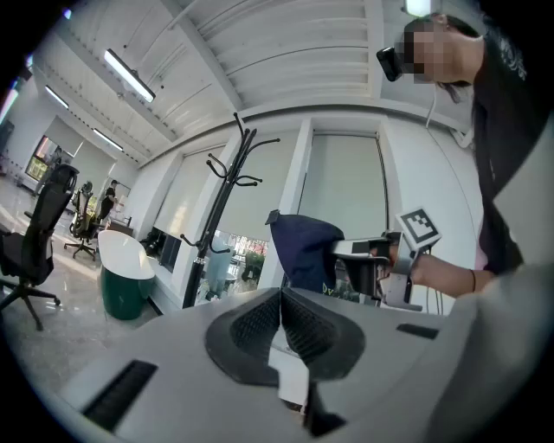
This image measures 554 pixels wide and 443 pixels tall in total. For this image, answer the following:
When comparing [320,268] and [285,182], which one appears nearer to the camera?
[320,268]

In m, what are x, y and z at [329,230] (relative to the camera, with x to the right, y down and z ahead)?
(0.093, 0.017, 0.227)

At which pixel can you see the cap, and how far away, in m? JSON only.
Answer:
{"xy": [303, 246], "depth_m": 0.210}

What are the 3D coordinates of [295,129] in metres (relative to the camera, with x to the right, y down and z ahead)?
(0.223, -1.176, 1.465)

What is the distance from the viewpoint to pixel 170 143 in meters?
2.273

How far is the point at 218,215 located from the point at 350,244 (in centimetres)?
52.3

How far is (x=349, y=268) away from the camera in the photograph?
220 millimetres

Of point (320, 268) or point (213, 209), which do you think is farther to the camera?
point (213, 209)

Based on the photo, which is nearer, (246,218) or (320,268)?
(320,268)

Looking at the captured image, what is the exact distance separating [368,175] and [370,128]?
25.87 inches

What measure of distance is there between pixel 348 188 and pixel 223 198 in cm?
101.8

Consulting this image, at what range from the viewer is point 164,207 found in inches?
79.14

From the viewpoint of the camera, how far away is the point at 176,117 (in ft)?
5.787

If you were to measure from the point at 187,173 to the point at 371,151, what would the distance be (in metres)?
2.871

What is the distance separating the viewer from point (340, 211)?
101.8cm

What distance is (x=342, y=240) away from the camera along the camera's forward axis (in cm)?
21.7

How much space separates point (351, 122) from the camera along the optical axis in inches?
44.78

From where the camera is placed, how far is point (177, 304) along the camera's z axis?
0.970 metres
